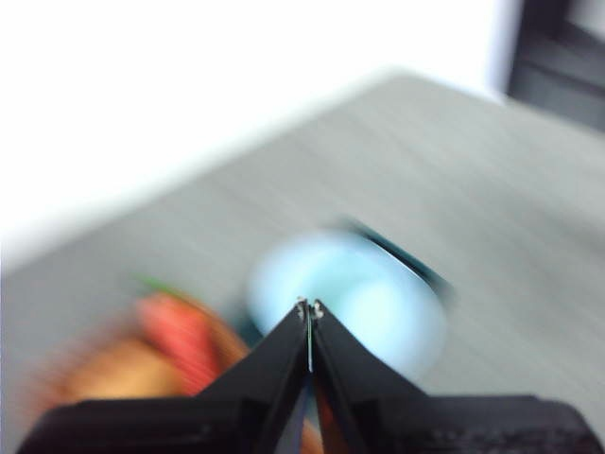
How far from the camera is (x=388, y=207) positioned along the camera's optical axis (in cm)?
69.6

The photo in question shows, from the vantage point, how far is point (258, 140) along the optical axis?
0.84 meters

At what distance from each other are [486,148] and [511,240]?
0.24 meters

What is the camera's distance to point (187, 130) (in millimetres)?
768

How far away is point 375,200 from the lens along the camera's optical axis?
0.71 meters

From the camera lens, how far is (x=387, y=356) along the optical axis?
49.7 centimetres

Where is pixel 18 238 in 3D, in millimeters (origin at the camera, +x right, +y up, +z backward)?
(-436, -17, -646)

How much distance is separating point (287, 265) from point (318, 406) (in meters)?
0.50

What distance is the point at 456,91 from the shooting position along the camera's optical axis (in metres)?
0.96

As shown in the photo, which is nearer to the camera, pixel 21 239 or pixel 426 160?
pixel 21 239

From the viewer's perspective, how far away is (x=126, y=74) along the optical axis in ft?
2.10

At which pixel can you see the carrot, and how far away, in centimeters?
[178,330], 45.4 centimeters

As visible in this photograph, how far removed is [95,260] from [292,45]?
53.3cm

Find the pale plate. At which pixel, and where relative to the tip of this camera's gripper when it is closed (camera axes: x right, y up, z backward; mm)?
(378, 304), offset (88, -71, -419)

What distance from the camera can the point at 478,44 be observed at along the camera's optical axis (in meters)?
1.27

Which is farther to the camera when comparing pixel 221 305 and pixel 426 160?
pixel 426 160

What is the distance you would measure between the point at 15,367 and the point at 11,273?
0.547 feet

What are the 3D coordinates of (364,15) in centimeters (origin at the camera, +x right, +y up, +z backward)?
(11.8, 46.1, -93.7)

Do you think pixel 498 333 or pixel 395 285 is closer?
pixel 498 333
